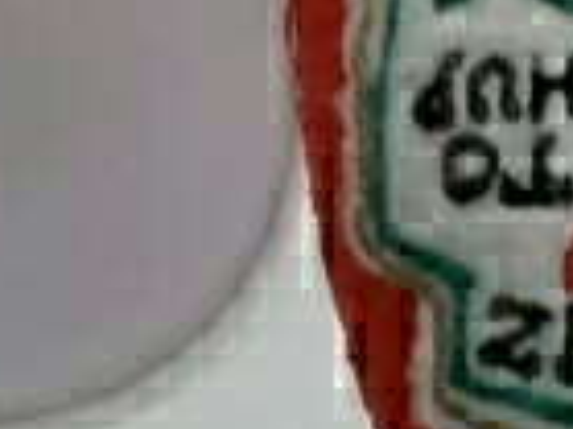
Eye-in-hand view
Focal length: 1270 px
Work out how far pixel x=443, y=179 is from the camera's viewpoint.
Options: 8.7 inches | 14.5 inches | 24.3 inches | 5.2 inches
5.2 inches
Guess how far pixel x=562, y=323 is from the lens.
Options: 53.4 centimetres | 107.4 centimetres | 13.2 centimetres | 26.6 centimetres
13.2 centimetres
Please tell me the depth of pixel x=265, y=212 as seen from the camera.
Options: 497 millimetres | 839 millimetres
497 millimetres
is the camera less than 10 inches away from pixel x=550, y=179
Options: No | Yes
Yes
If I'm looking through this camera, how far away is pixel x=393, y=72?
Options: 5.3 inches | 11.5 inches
5.3 inches
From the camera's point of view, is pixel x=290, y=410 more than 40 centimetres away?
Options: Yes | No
Yes
